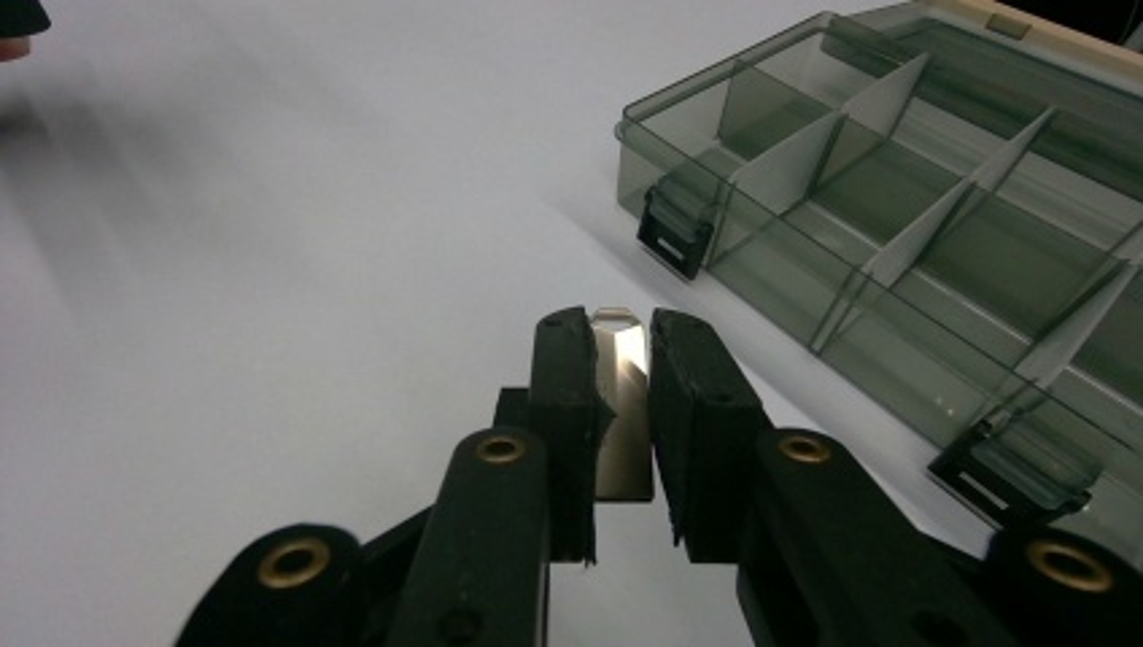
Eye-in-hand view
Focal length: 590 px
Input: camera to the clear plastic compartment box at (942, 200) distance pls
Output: The camera is 0.174m from the clear plastic compartment box at (942, 200).
